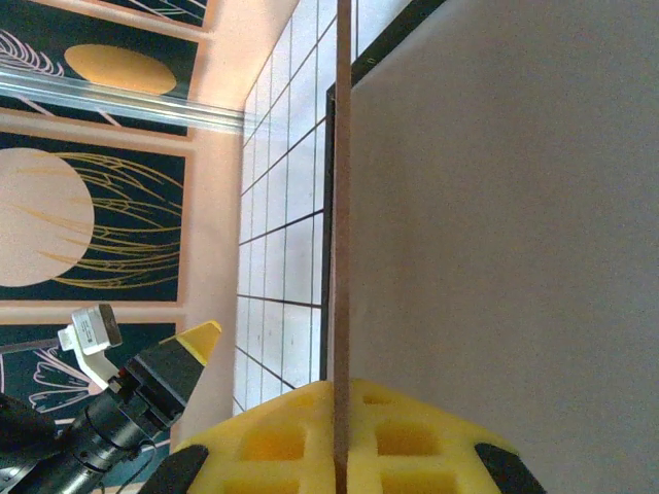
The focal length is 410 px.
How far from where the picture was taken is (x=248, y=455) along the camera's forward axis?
0.221ft

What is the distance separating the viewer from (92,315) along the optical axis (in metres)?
0.361

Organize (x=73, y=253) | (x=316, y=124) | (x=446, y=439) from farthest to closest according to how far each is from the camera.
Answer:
(x=73, y=253), (x=316, y=124), (x=446, y=439)

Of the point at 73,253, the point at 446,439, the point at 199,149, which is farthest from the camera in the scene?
the point at 199,149

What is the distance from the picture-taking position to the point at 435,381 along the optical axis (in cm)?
24.6

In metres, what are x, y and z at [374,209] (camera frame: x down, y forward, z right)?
(-0.033, 0.325, 0.036)

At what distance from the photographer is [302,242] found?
0.477 m

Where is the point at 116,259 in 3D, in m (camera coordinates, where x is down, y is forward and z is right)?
(0.017, 0.795, -0.417)

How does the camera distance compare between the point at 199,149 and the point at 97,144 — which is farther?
the point at 199,149

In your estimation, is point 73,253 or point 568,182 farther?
point 73,253

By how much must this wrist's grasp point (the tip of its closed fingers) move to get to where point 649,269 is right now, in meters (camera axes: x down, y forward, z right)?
(-0.028, 0.050, 0.111)

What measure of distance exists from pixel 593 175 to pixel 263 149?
57.3 cm

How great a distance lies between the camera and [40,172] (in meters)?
0.755

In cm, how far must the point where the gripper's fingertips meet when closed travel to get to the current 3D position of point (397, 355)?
20.0

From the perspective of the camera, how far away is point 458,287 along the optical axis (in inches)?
9.10

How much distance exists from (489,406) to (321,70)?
14.97 inches

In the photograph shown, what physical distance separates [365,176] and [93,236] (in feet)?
2.159

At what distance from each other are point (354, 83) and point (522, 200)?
0.228 metres

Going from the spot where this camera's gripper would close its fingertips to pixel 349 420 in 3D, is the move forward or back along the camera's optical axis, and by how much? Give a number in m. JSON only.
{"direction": "back", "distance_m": 0.023}

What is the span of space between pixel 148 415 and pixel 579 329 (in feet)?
1.060

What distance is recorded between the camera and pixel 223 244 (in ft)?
2.862

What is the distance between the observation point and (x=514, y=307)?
19.5cm

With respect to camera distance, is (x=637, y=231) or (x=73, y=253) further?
(x=73, y=253)

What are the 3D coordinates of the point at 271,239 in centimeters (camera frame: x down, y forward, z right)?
(-1.8, 60.1, -8.5)

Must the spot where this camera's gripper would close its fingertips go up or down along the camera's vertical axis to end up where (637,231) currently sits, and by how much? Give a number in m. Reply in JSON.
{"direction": "up", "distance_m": 0.042}

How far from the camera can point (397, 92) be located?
0.300 meters

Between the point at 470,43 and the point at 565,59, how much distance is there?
7.0cm
